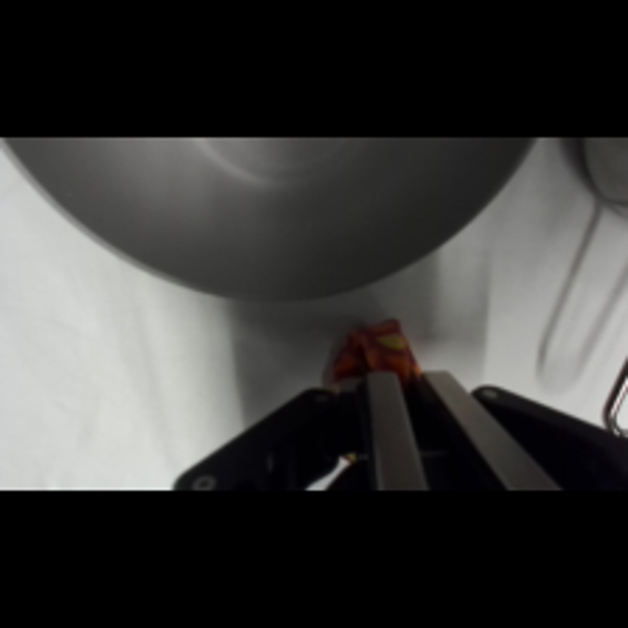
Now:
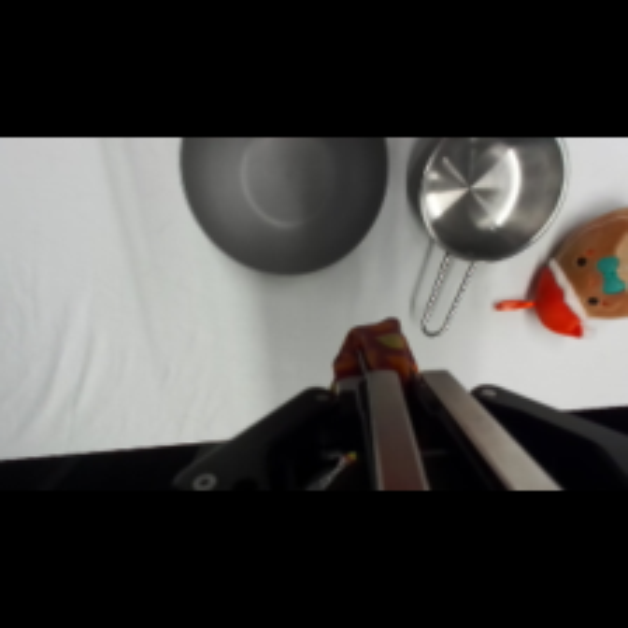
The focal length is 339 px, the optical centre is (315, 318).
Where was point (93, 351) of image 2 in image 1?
out of view
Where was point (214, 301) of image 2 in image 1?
[128, 354]
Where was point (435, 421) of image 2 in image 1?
on the gripper
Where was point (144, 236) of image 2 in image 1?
out of view
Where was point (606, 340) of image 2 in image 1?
out of view
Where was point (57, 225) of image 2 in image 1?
out of view
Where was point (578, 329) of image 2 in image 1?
out of view
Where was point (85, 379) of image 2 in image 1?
out of view
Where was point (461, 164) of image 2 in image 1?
out of view
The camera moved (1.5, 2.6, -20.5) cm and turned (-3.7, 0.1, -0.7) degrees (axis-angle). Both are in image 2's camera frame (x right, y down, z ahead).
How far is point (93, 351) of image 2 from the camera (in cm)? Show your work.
Match in image 1: out of view, so can't triangulate
Depth ≈ 40.2 cm
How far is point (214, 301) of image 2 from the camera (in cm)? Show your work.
Match in image 1: (128, 354)
Lens distortion: small
Without the rotation = (128, 354) rotated by (3.7, -0.1, 0.7) degrees = (128, 330)
Disparity in x = 128 - 214 = -86 px
Pixels from centre = 128 - 315 = -187 px
Depth = (focal length × move right - pixels from centre × move ahead) / disparity = (339 × 1.5 - (-187) × (-20.5)) / (-86) = (508.5 - 3833.5) / (-86) = -3325 / (-86) = 38.7 cm
